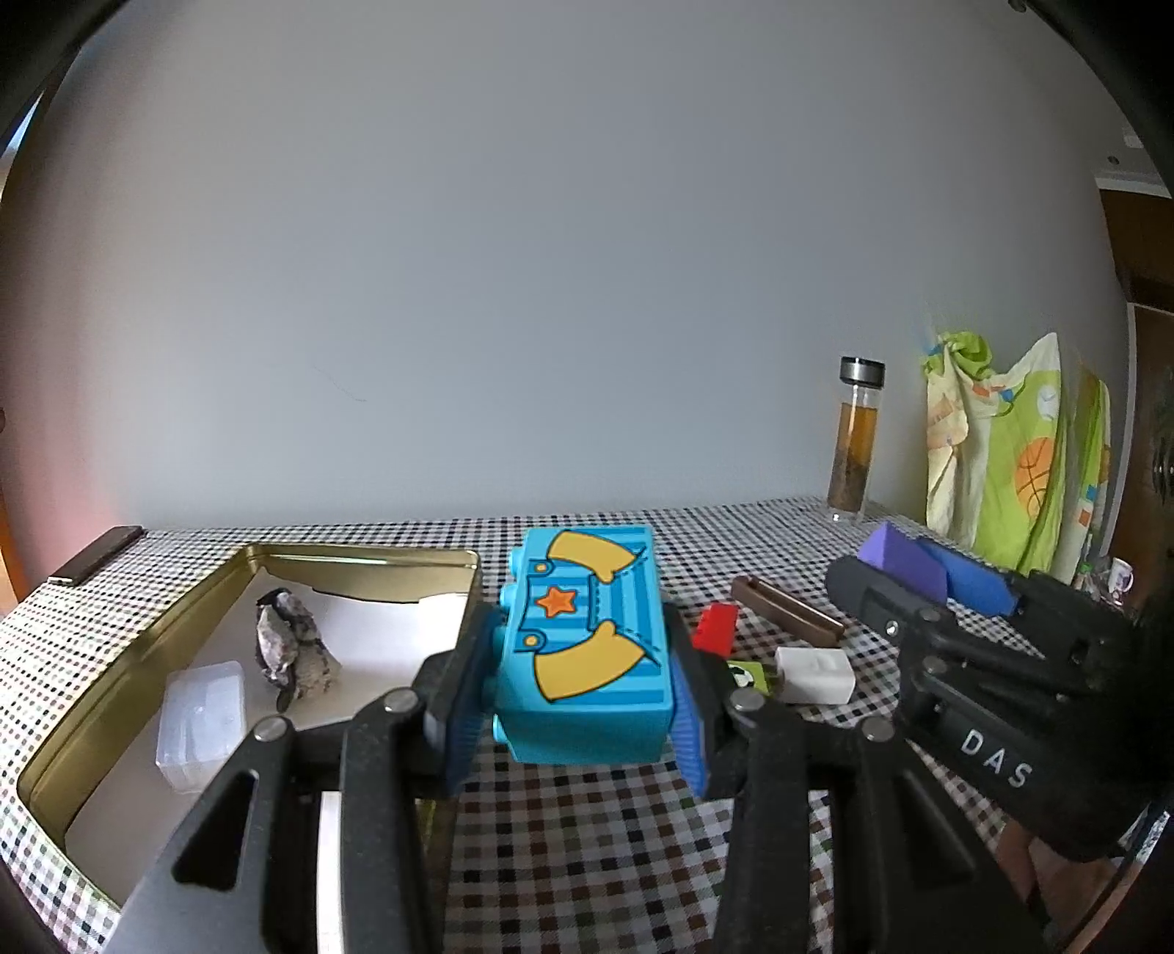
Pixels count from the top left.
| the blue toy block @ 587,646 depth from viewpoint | 3.9 in |
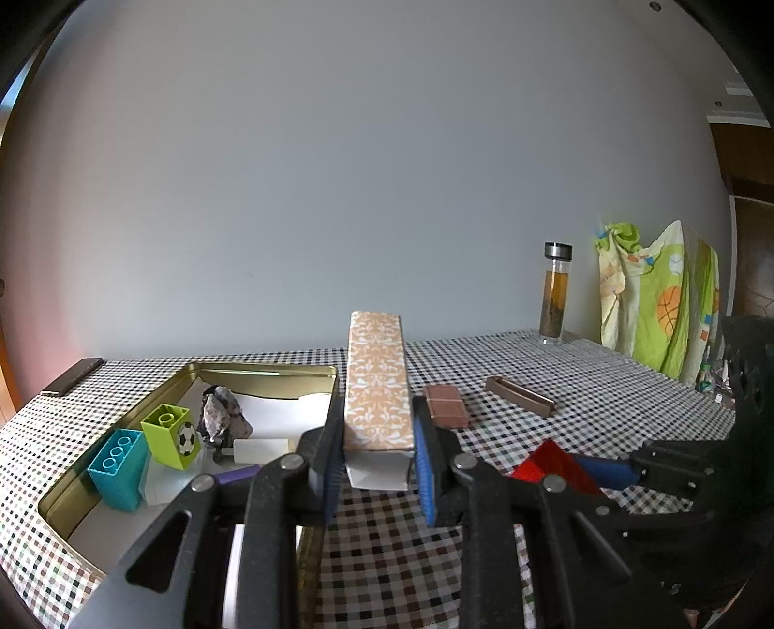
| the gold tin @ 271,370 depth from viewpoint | 12.8 in |
